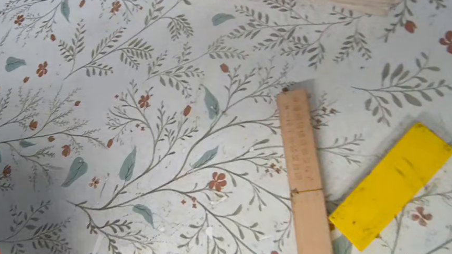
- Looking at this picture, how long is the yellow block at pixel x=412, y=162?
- I'd say 9.0 cm.
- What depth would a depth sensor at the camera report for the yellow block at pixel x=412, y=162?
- Depth: 24.4 cm.
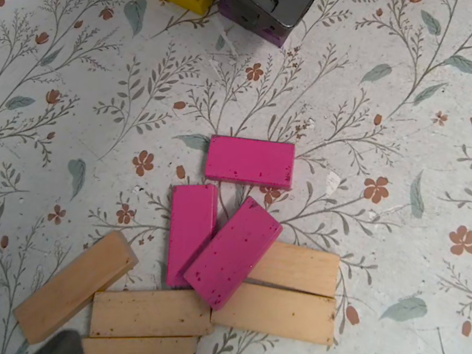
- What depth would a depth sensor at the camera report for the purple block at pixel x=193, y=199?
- Depth: 27.1 cm.
